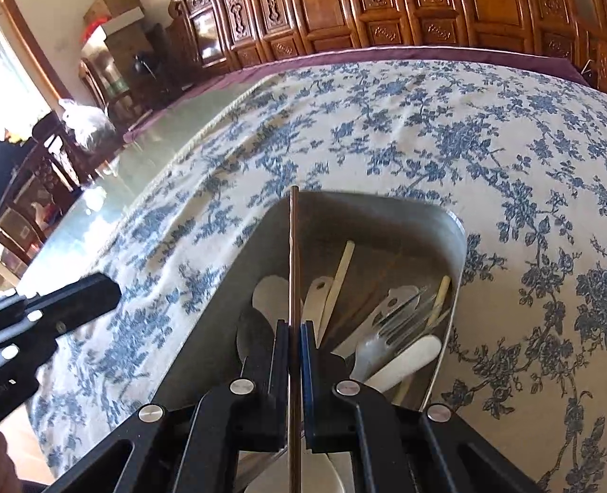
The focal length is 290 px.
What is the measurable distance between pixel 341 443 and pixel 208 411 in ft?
0.12

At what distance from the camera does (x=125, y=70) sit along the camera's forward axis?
50.93 inches

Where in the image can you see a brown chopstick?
(294,247)

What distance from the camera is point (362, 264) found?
0.19 m

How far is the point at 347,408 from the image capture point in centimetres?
7.2

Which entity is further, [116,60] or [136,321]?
[116,60]

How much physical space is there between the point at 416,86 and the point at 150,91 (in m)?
1.66

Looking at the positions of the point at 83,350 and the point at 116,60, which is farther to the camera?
the point at 116,60

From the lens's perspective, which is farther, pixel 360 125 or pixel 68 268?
pixel 68 268

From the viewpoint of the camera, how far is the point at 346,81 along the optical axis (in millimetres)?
442

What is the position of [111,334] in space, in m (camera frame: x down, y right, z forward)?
(0.089, -0.196, 0.241)

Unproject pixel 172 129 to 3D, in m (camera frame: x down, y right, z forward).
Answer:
(-0.282, -0.309, 0.605)

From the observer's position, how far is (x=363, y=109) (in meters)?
0.36

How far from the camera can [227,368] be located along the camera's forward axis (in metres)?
0.17

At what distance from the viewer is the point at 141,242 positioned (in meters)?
0.32

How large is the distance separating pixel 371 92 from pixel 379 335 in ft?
1.21

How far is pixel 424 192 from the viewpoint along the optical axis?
23.1 cm

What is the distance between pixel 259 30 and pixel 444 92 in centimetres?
123.4
